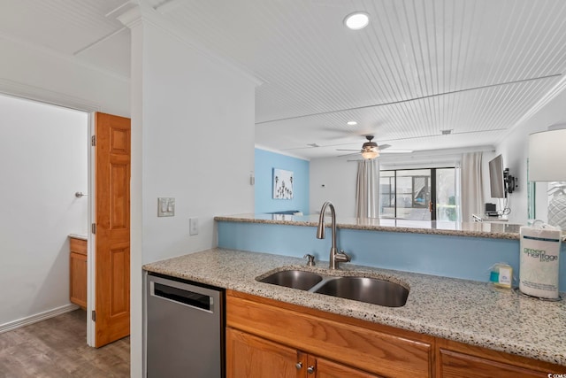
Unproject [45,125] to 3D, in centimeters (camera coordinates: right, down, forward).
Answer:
(-265, -71, 312)

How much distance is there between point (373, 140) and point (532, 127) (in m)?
2.26

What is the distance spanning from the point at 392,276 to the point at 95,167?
8.17ft

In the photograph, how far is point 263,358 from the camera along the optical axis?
1234 mm

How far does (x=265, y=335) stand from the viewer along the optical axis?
4.06 feet

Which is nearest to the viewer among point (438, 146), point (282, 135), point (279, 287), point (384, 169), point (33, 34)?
point (279, 287)

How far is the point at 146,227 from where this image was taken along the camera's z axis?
1.64 meters

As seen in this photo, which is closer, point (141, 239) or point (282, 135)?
point (141, 239)

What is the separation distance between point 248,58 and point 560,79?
271 centimetres

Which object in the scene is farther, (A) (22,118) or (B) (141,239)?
(A) (22,118)

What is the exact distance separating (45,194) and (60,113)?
949mm

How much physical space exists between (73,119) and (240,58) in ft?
8.33

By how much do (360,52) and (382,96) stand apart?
976 mm

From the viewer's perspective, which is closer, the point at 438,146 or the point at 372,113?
the point at 372,113

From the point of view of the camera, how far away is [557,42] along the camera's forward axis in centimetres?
188

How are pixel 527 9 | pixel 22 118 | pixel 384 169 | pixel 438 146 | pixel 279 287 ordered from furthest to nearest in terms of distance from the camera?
pixel 384 169, pixel 438 146, pixel 22 118, pixel 527 9, pixel 279 287

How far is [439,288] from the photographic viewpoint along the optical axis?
127 centimetres

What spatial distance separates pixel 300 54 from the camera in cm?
206

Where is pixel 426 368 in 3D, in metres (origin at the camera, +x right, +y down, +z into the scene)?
(0.48, 0.60, 0.93)

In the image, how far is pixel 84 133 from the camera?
11.5 feet

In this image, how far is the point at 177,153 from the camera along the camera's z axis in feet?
5.96

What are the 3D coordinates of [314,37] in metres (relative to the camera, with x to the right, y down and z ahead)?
(0.21, -1.00, 1.84)

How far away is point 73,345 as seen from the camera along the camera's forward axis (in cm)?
245
